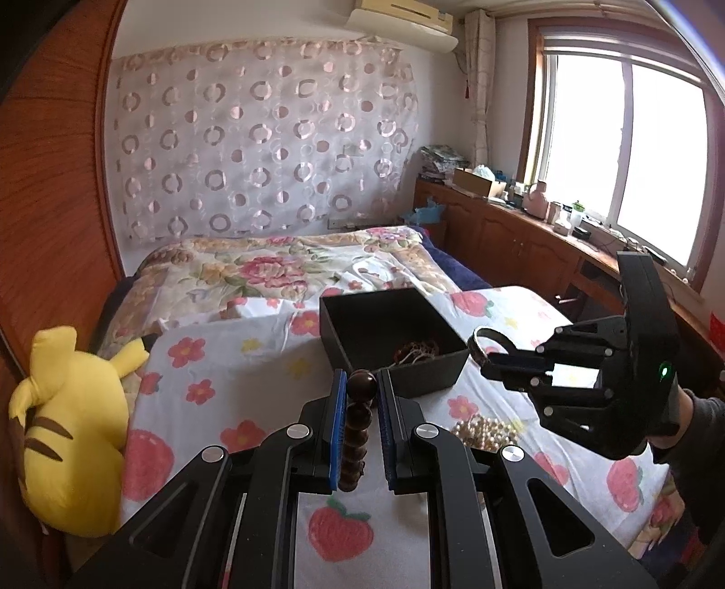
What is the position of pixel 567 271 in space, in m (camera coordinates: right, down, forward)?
(1.048, -0.191, 1.134)

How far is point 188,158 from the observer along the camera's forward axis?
1.41 meters

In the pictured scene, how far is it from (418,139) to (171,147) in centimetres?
187.4

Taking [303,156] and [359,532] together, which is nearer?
[359,532]

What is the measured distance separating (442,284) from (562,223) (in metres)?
0.89

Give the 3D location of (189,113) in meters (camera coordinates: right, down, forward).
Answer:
(-1.135, -1.284, 1.230)

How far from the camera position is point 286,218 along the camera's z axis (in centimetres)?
195.0

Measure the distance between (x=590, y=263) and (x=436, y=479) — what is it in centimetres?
149.3

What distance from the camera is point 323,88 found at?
1485 mm

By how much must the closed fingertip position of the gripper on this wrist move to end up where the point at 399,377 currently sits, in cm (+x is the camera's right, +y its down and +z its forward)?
(3.4, 2.8, 11.7)

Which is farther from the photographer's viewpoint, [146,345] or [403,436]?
[146,345]

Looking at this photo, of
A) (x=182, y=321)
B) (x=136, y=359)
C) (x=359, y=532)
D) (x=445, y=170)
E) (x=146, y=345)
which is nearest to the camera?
(x=359, y=532)

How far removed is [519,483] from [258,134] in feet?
6.74

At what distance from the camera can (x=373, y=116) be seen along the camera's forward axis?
171.6cm

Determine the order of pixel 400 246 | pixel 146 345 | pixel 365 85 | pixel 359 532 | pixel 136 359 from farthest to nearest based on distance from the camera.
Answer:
pixel 365 85 > pixel 400 246 > pixel 146 345 > pixel 136 359 > pixel 359 532

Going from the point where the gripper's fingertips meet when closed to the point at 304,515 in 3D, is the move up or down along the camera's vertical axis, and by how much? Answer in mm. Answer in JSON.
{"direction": "down", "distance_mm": 126}

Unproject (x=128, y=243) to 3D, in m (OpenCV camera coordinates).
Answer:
(-1.724, -0.481, 1.482)

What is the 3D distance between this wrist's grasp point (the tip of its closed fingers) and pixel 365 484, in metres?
0.13

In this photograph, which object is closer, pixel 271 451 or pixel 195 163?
pixel 271 451

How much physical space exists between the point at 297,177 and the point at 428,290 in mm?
1427

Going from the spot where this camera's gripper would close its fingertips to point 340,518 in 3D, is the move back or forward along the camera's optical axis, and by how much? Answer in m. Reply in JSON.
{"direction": "forward", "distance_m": 0.040}

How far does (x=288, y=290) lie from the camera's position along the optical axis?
3.078 ft

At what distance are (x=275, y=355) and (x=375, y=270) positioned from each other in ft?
2.78

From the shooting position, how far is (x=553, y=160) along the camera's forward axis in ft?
4.79

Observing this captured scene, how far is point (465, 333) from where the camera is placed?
378mm

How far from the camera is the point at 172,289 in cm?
81.5

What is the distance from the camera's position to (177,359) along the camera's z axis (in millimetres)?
286
